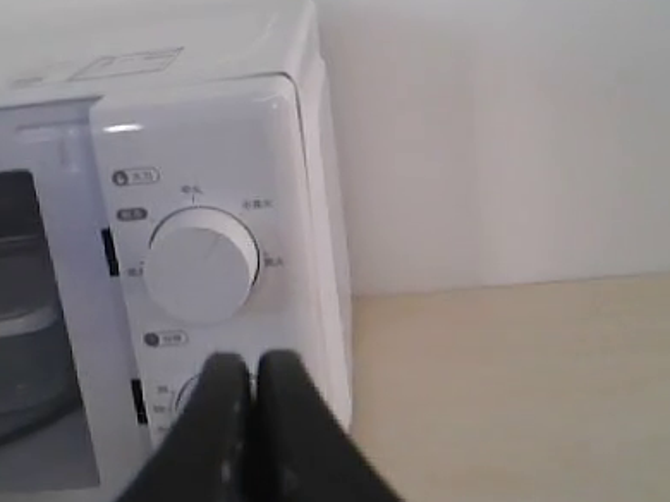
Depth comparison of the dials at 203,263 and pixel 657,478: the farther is pixel 657,478.
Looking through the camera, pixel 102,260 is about 38.5 centimetres away.
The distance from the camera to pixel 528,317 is 67.5 centimetres.
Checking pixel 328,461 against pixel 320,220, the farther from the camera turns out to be pixel 320,220.
